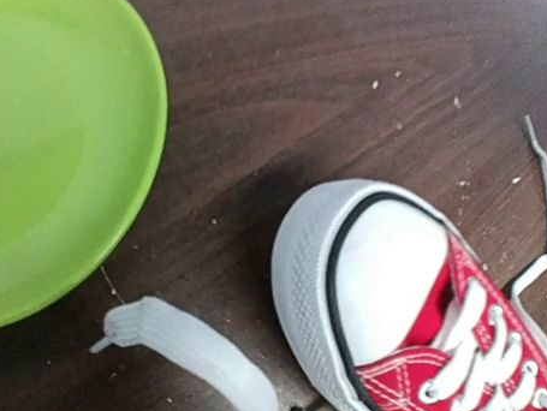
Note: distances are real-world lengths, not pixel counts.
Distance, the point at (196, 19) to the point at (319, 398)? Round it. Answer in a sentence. The point at (196, 19) and the point at (319, 398) are 7 in apart.
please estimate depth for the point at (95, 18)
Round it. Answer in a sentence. The depth of the point at (95, 18) is 6 in.
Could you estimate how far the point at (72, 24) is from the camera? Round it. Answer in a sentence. The point at (72, 24) lies at roughly 5 in from the camera.
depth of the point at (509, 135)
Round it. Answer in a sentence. From the viewpoint of this photo, the point at (509, 135) is 10 in away.
